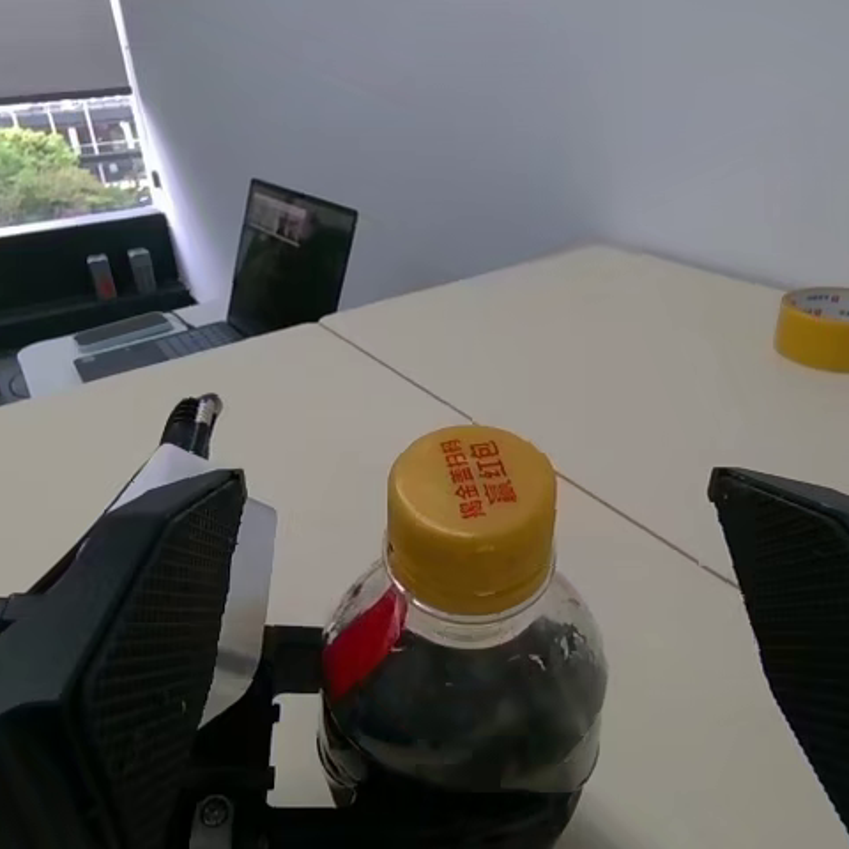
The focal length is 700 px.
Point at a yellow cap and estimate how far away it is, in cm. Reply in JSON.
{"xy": [473, 490], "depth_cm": 11.0}
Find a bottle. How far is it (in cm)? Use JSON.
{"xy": [464, 673], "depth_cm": 12.4}
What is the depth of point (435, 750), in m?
0.127
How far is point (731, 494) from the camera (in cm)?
9.8
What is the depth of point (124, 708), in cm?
6.3
